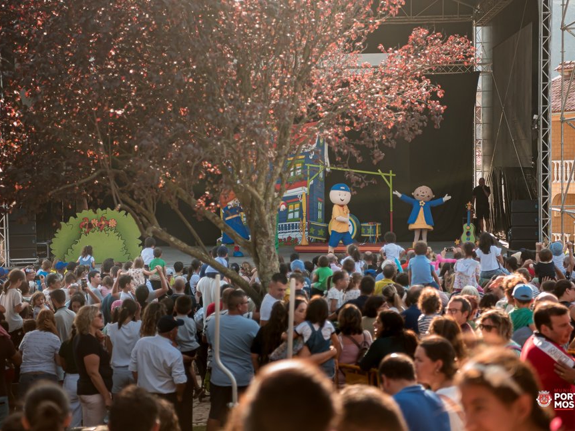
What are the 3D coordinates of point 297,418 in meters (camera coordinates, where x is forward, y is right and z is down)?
(1.49, 0.02, 0.40)

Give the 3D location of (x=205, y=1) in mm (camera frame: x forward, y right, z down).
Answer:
(6588, -717, -1867)

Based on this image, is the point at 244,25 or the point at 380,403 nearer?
the point at 380,403

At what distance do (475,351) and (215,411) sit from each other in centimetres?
354

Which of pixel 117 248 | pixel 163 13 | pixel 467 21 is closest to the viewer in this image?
pixel 163 13

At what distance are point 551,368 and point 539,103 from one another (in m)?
11.2

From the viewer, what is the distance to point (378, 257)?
12816 millimetres

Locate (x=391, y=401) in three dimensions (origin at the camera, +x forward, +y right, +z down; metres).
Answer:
(1.88, 0.26, 0.46)

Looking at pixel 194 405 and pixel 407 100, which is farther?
pixel 407 100

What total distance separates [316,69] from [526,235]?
806cm

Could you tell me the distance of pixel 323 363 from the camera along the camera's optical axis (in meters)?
5.15

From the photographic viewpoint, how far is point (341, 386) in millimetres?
5550

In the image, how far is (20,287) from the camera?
7.36m

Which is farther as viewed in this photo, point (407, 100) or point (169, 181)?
point (407, 100)

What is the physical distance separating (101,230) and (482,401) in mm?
14341

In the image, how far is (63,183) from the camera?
6905 millimetres

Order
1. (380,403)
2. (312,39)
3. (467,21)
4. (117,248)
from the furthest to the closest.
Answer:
(467,21) → (117,248) → (312,39) → (380,403)

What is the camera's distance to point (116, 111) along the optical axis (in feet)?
21.9

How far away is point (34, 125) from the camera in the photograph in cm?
669

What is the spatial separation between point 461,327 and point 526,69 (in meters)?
12.0

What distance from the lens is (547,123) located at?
14305mm

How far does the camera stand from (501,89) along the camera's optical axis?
18.9m

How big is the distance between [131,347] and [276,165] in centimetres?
268
